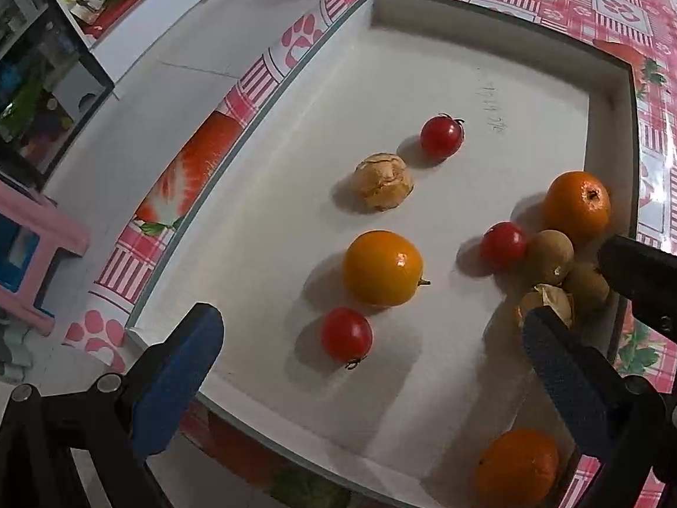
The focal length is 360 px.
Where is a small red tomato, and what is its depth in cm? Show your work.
Pixel: (345, 332)
Edge pixels: (322, 323), (370, 348)
Size in the image = sqrt((370 - 322)**2 + (348 - 323)**2) = 54 px
True size ~ 2.3 cm
Distance from the camera = focal length * true size / size in the image = 360 * 2.3 / 54 = 15.3 cm
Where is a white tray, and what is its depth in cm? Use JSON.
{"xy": [401, 430], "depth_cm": 14.3}
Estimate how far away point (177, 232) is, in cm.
16.1
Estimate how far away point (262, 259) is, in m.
0.188
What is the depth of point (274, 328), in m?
0.170
